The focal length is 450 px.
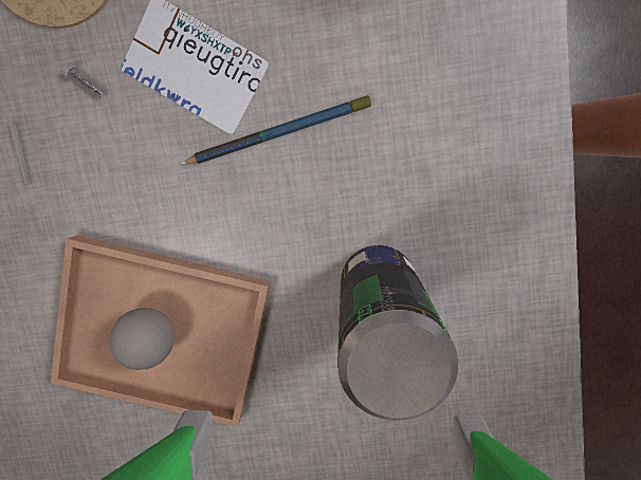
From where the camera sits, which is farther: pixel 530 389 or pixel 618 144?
pixel 618 144

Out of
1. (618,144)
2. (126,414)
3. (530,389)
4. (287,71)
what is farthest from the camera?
(618,144)

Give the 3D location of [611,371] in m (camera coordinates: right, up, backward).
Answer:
(0.726, -0.328, -1.106)

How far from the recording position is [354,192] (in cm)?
31.2

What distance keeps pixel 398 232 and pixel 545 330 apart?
131mm

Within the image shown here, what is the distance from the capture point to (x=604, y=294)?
1066mm

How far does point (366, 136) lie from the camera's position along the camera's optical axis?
0.30 m

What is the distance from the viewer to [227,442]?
1.182 ft

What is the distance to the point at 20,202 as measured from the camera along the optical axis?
32.7cm

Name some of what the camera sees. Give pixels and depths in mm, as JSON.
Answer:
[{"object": "can", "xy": [391, 338], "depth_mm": 191}, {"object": "bolt", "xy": [72, 72], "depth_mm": 299}, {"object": "pencil", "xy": [280, 130], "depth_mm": 299}, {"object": "card", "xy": [194, 65], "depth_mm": 299}, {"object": "tray", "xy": [195, 310], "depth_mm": 334}, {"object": "ball", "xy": [142, 338], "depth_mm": 298}]

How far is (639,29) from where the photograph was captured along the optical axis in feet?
3.08

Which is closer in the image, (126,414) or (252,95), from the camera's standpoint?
(252,95)

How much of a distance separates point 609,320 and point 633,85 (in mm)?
546

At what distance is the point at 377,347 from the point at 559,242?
7.53 inches

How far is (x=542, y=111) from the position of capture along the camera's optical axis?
0.29 meters

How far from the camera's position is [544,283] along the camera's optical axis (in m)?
0.32

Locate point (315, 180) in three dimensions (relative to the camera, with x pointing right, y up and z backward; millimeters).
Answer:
(-3, 42, -312)

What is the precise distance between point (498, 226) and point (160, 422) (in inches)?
11.81
